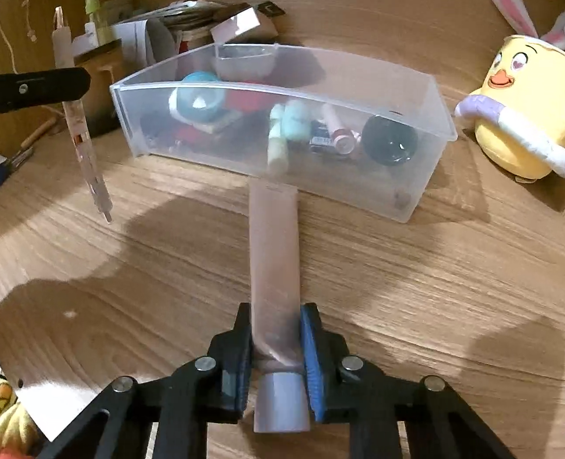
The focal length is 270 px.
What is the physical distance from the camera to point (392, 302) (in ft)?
0.437

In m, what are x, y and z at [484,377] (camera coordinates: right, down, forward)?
(0.110, 0.077, 0.098)

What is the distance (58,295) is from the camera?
12.8 centimetres

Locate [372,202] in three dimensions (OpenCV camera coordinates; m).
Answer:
(0.059, -0.018, 0.172)

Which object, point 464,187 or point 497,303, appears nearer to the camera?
point 497,303

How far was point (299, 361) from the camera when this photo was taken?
98 millimetres

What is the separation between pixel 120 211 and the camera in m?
0.180

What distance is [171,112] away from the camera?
0.589 feet

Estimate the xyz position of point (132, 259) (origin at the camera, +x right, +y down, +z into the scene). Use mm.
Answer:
(-93, 18, 150)

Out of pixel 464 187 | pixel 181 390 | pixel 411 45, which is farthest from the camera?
pixel 411 45

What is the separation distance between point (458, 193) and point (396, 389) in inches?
7.73

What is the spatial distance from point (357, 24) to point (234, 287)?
15.07 inches

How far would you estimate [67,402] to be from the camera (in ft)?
0.279

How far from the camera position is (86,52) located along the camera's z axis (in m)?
0.194

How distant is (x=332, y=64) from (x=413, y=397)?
29.1 cm

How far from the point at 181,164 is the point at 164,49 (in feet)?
0.698

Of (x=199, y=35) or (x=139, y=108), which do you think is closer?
(x=139, y=108)

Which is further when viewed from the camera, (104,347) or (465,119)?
(465,119)

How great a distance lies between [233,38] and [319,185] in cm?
27.8

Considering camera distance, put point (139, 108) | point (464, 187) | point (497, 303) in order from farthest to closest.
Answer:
1. point (464, 187)
2. point (139, 108)
3. point (497, 303)

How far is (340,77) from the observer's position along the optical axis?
0.253 meters

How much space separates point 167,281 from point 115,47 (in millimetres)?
293

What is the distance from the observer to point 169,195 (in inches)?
7.51
